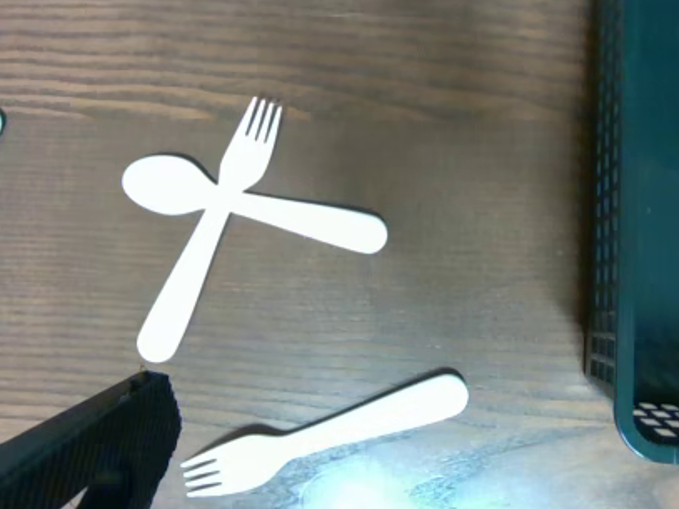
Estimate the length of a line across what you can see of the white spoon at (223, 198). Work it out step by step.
True size: about 16.2 cm
Opposite edges: (123, 173), (385, 239)
Apparent size = sqrt((385 - 123)^2 + (239 - 173)^2) = 270 px
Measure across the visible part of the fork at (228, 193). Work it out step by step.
True size: about 16.6 cm
Opposite edges: (147, 360), (274, 102)
Apparent size = sqrt((274 - 147)^2 + (360 - 102)^2) = 288 px
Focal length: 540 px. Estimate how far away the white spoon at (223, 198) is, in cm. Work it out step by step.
Distance = focal length * true size / apparent size = 540 * 16.2 / 270 = 32.4 cm
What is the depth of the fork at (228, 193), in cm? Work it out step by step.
Distance = focal length * true size / apparent size = 540 * 16.6 / 288 = 31.1 cm
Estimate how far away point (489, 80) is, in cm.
34.0
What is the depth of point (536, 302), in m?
0.315
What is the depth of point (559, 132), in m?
0.335
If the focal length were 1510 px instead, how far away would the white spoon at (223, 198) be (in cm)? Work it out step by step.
Distance = focal length * true size / apparent size = 1510 * 16.2 / 270 = 90.6 cm
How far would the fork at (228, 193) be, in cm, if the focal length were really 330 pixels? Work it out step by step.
Distance = focal length * true size / apparent size = 330 * 16.6 / 288 = 19.0 cm
